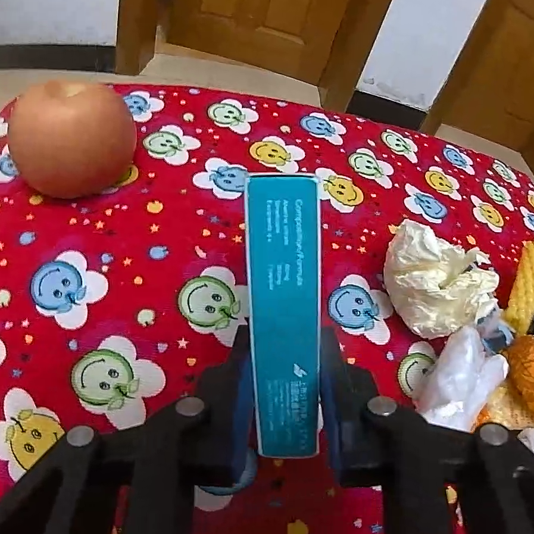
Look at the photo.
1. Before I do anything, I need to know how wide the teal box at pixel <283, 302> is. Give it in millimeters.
19 mm
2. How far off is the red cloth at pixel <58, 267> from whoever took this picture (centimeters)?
15.0 cm
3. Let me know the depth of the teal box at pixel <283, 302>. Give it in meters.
0.094 m
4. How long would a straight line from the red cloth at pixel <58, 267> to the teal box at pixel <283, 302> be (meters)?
0.123 m
